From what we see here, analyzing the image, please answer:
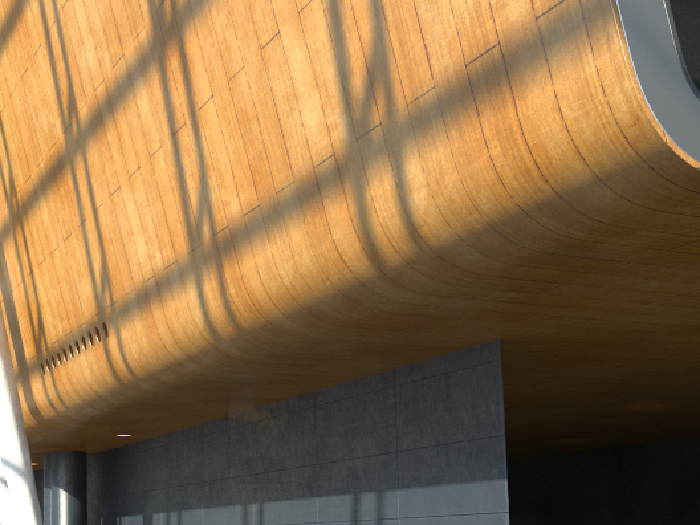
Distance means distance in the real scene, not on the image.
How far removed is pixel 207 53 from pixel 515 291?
2.84 metres

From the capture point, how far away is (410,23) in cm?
618

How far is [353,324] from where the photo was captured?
8.04 metres

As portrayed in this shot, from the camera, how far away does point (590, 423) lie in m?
16.1

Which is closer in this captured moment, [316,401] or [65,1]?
[65,1]

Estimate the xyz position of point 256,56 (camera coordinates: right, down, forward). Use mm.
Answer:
(-598, -1303, 7712)

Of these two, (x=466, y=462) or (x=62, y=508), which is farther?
(x=62, y=508)

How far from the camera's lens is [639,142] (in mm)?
5002

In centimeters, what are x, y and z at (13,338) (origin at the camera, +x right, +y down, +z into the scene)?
(-422, 96, 1471)

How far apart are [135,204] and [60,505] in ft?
29.9

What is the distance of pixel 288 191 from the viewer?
25.1 ft

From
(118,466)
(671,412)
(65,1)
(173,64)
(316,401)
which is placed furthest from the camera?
(118,466)

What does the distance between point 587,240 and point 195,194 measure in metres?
3.85

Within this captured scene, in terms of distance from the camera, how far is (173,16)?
873cm

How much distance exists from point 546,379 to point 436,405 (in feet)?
6.76

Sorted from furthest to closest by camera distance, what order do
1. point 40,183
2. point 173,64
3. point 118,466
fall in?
point 118,466
point 40,183
point 173,64

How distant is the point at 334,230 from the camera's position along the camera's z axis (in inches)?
284

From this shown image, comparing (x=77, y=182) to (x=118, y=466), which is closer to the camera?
(x=77, y=182)

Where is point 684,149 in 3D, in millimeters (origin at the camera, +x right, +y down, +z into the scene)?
(1394, -465, 4950)

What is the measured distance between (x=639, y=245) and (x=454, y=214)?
0.97 m

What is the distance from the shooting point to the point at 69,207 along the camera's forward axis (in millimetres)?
11706

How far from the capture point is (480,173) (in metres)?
5.88

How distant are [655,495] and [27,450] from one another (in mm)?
12753
